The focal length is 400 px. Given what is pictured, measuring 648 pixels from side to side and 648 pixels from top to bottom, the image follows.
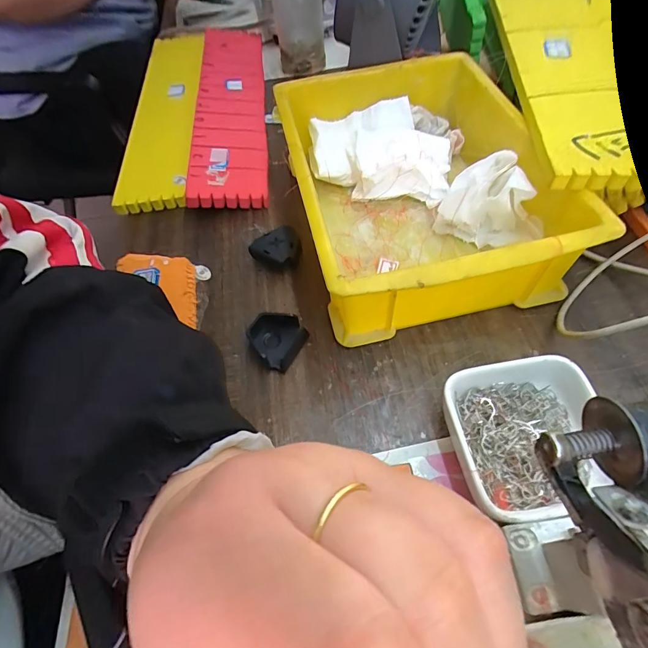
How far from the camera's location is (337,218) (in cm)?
34.5

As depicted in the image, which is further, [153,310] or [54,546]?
[54,546]

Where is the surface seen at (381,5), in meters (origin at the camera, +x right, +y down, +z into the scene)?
(0.050, -0.279, 0.339)

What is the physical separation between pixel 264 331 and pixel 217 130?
0.252 meters

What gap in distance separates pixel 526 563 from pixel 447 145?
323mm

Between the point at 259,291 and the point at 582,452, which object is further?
the point at 259,291

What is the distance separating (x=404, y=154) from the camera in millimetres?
328

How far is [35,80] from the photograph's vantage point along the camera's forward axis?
0.622 metres

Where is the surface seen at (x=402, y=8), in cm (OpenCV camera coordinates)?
(7.7, -31.0, 38.0)

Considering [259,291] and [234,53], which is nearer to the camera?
[259,291]

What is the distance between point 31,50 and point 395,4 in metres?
0.598

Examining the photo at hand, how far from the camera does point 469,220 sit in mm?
306

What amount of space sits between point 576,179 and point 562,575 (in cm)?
21.7

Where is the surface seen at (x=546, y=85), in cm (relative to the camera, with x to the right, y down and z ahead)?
(16.7, -18.0, 29.1)

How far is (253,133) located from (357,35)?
0.138 meters

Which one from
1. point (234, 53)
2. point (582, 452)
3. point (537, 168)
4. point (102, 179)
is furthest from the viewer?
point (102, 179)

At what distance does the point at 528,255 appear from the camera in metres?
0.223

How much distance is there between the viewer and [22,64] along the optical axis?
2.116 feet

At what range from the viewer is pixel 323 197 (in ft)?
1.202

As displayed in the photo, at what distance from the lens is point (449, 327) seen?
288 mm

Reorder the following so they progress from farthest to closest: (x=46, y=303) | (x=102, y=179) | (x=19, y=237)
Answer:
(x=102, y=179) → (x=19, y=237) → (x=46, y=303)

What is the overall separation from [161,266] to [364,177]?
184 mm

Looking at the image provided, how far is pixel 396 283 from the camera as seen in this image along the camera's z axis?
0.725ft
